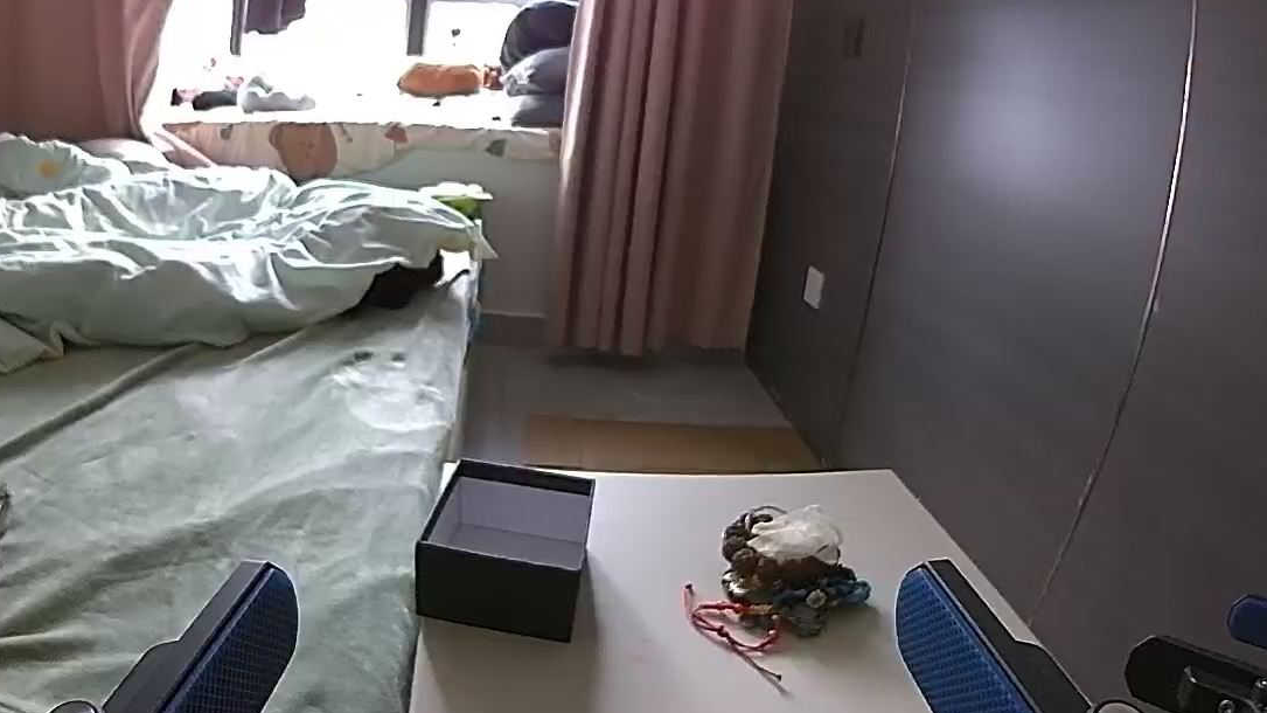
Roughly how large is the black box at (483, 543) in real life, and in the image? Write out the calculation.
True size ~ 10.6 cm
Endpoints: (423, 532), (583, 562)
Size in the image = sqrt((583 - 423)**2 + (562 - 532)**2) = 163 px
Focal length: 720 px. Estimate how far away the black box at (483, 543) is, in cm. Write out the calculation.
Depth = focal length * true size / size in the image = 720 * 10.6 / 163 = 46.8 cm
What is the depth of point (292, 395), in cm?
71.4
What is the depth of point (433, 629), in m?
0.424
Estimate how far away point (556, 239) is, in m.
1.919
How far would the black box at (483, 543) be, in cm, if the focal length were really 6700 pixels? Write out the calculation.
Depth = focal length * true size / size in the image = 6700 * 10.6 / 163 = 435.7 cm
